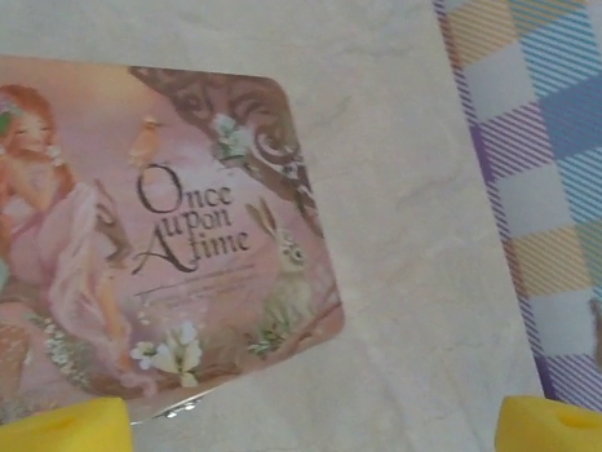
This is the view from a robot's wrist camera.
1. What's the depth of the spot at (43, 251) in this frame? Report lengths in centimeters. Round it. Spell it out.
Twenty-two centimetres
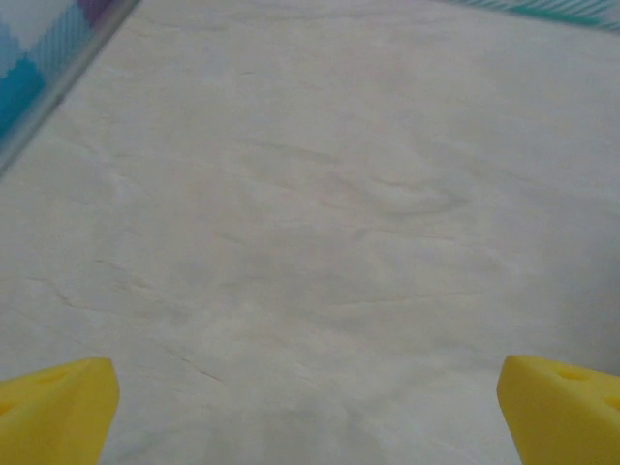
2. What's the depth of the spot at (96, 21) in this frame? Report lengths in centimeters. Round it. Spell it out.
Forty-one centimetres
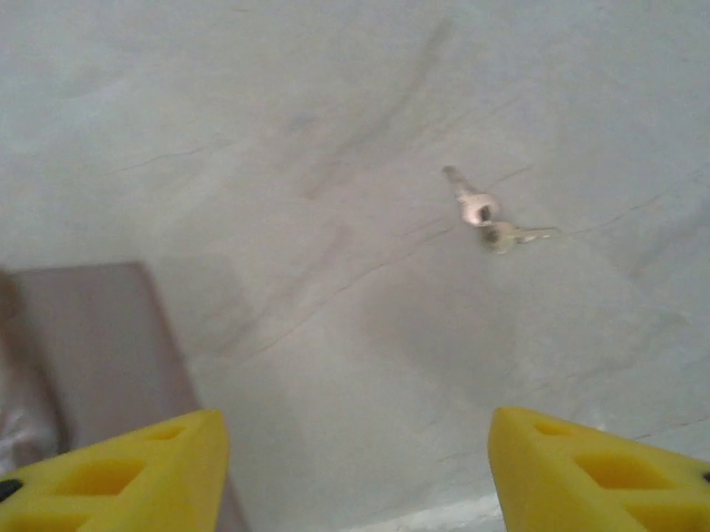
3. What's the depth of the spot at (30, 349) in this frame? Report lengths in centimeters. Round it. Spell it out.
Fourteen centimetres
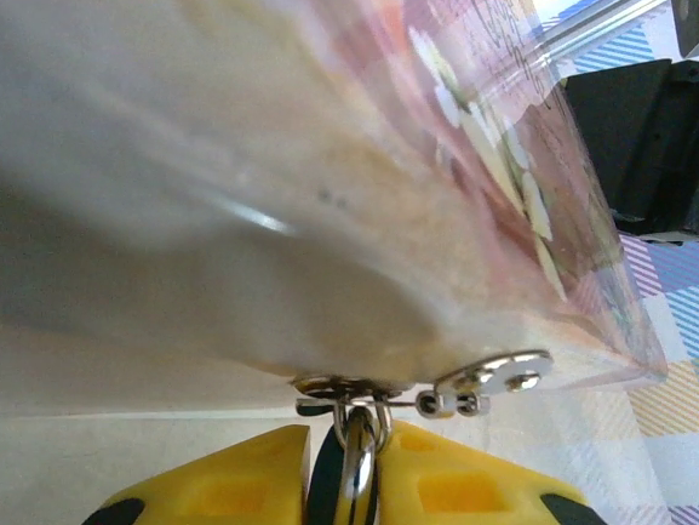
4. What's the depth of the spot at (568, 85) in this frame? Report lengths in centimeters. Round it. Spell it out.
Twenty centimetres
